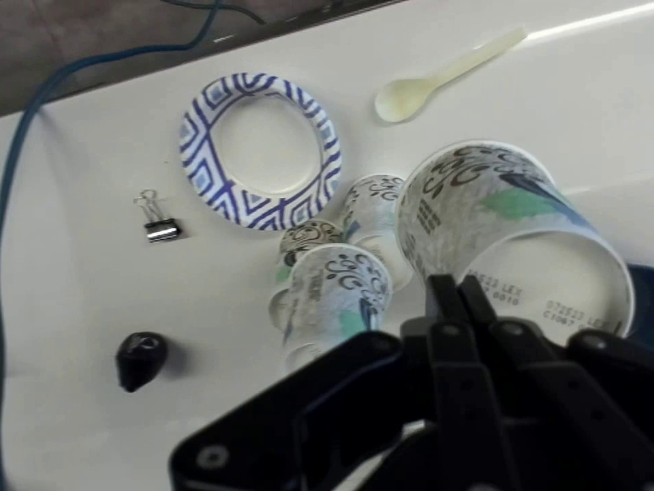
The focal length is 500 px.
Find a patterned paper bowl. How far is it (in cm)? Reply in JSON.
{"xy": [260, 210], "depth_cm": 51.1}
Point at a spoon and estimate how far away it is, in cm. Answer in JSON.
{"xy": [402, 96], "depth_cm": 46.1}
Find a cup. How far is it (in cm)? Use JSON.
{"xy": [490, 226], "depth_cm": 17.2}
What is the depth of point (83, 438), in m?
0.724
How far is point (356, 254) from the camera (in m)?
0.414
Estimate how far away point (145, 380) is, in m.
0.598
